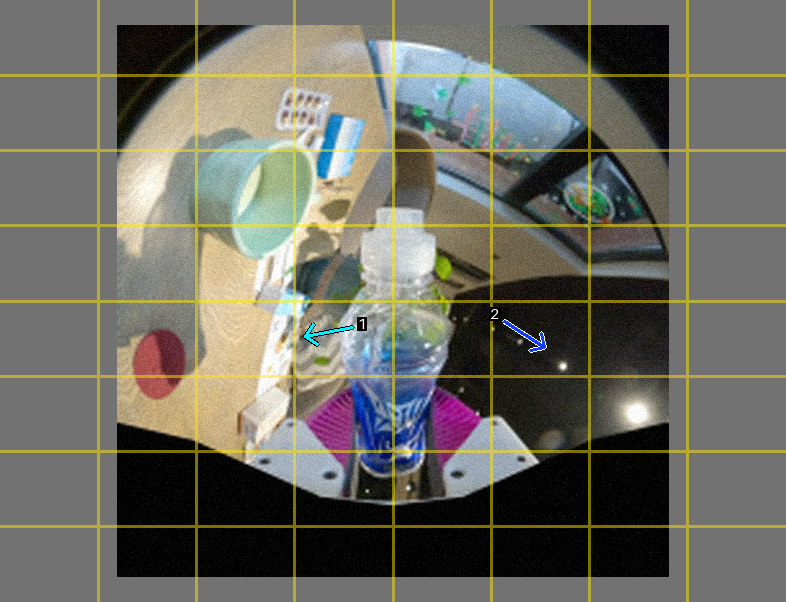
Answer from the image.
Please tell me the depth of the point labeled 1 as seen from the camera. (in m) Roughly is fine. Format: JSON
{"result_m": 1.18}
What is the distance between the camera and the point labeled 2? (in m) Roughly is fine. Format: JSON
{"result_m": 2.68}
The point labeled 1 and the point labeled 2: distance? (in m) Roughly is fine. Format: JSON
{"result_m": 3.13}
